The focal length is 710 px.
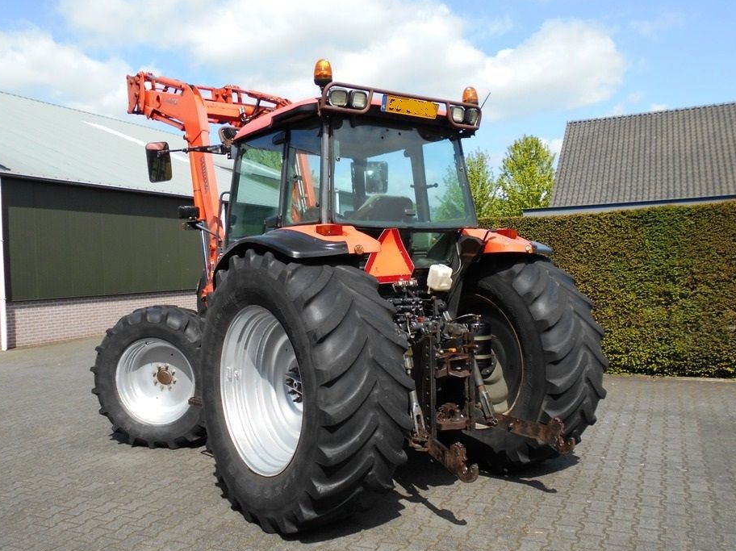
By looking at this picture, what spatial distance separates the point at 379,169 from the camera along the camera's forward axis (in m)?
4.75

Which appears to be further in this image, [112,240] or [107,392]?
[112,240]

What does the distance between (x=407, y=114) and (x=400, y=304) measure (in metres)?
1.28

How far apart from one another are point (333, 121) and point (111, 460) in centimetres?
317

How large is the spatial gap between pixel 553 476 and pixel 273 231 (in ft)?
8.47

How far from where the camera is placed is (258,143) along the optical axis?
17.0ft

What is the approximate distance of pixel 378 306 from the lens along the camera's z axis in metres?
3.78

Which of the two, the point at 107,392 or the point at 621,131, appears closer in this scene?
the point at 107,392

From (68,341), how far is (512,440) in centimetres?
1162

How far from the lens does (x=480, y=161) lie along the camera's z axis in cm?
3968

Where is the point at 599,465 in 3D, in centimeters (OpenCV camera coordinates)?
(171, 141, 527)

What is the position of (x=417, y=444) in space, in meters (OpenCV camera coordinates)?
(0.28, 0.94, 3.96)

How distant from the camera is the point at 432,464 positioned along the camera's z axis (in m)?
5.18

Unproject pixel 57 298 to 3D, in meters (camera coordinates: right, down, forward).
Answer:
(-6.20, 0.47, 13.94)

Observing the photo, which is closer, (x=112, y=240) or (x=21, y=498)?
(x=21, y=498)

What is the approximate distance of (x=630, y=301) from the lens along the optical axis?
919cm

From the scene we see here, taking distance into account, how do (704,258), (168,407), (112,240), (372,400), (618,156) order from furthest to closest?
(618,156), (112,240), (704,258), (168,407), (372,400)

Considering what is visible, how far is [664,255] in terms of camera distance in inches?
352

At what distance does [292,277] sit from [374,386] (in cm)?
74

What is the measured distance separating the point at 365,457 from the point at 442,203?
2109mm

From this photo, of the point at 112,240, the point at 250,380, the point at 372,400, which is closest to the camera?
the point at 372,400

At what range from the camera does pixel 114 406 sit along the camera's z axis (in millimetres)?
5947

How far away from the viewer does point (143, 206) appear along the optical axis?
52.4ft
